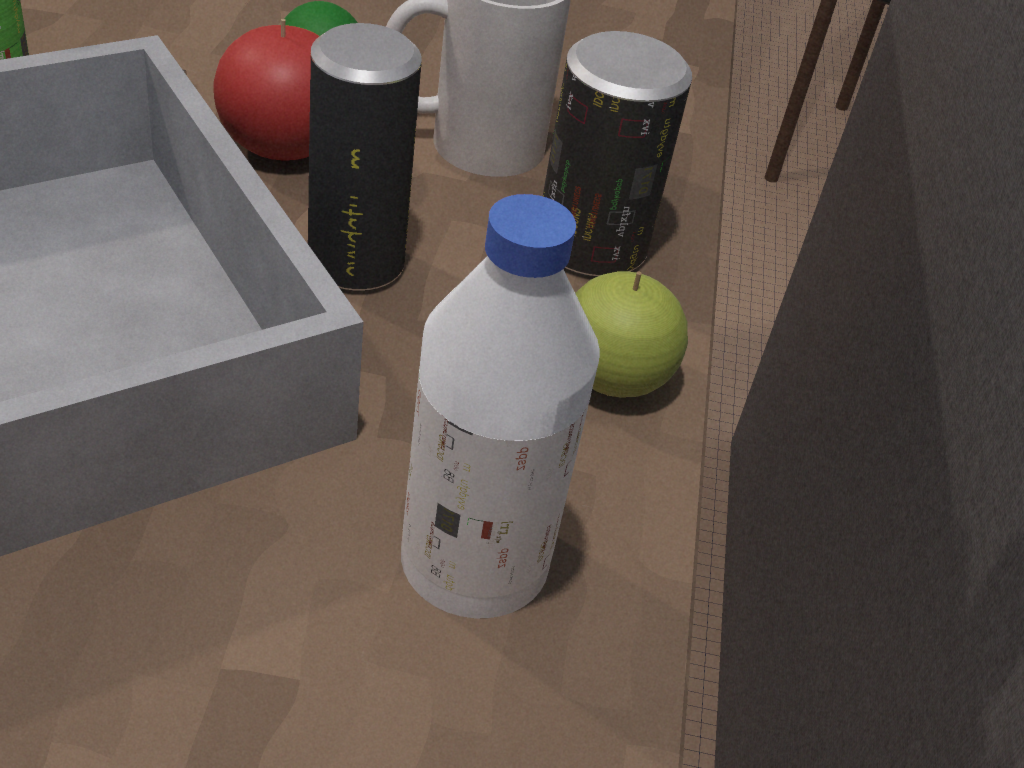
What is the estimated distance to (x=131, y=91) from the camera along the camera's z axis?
69.1 centimetres

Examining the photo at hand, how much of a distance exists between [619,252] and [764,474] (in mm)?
987

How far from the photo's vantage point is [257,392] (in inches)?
21.06

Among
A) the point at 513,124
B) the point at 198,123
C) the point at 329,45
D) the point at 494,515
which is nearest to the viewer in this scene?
the point at 494,515

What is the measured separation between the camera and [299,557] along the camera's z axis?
0.54 meters

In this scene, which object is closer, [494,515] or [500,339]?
[500,339]

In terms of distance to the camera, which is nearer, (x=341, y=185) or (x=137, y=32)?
(x=341, y=185)

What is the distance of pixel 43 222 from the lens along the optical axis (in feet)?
2.21

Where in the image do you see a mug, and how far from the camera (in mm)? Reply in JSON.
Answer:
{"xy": [493, 80], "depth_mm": 718}

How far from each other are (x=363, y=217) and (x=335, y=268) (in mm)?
38

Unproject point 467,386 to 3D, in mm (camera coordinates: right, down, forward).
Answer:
(-16, 1, 439)

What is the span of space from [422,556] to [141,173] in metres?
0.33

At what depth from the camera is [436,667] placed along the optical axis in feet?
1.66

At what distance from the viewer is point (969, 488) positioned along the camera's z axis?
85.0cm

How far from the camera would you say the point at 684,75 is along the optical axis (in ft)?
2.09

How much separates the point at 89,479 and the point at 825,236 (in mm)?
1193

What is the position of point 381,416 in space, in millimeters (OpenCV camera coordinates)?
(-64, 16, 605)

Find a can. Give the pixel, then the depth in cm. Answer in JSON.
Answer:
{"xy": [615, 145], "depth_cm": 64.0}

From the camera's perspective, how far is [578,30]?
0.91m
